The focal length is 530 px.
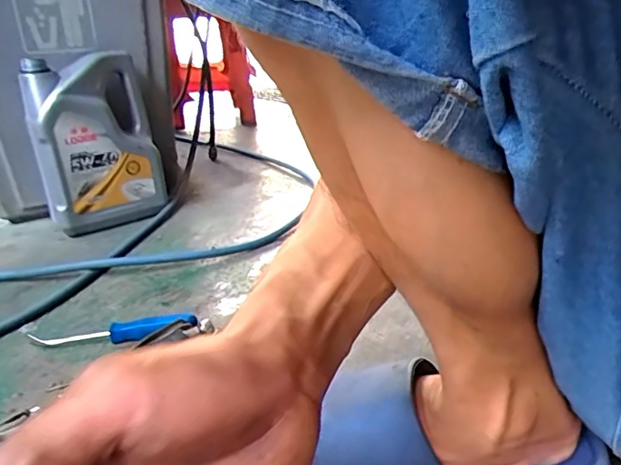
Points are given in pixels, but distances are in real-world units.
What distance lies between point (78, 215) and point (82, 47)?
0.293 m

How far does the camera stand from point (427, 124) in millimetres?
181

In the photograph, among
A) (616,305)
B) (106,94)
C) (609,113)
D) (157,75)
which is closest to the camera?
(609,113)

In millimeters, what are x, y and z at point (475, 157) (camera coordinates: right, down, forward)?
(62, -28, 196)

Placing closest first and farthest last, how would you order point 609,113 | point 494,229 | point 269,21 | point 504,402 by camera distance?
point 269,21
point 609,113
point 494,229
point 504,402

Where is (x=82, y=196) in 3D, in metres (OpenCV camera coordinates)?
(-0.398, -0.062, 0.942)

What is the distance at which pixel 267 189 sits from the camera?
117.5 cm

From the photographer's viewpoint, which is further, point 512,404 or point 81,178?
point 81,178

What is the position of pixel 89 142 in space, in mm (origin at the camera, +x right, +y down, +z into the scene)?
(-381, -155, 929)

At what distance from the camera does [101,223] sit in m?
0.968

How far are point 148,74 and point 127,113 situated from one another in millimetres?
96

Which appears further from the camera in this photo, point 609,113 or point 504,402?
point 504,402

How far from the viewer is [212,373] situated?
0.187 m

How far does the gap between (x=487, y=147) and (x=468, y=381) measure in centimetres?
19.4

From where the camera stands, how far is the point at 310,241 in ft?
0.971

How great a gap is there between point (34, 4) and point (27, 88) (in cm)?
14.9

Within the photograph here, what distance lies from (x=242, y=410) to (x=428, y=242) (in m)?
0.098

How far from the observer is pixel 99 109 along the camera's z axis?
2.993 feet

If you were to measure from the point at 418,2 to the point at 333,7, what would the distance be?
1.03 inches

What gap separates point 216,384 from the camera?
0.612ft

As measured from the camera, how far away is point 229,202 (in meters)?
1.110

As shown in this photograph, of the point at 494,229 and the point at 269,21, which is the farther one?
the point at 494,229

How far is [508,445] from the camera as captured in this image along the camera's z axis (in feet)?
1.158
